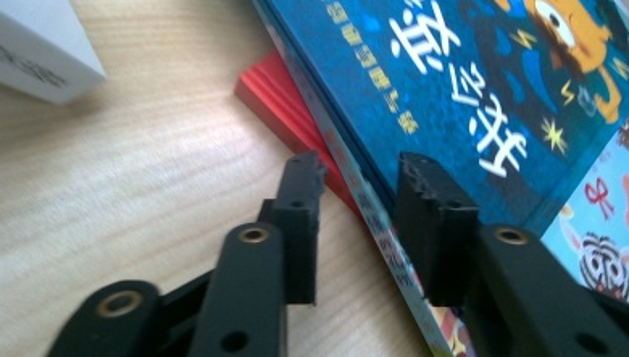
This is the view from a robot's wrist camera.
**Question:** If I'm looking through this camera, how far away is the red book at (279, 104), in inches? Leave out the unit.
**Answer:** 4.9

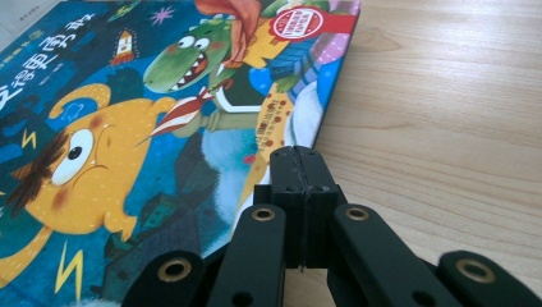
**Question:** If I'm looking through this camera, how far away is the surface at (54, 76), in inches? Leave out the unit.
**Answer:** 7.7

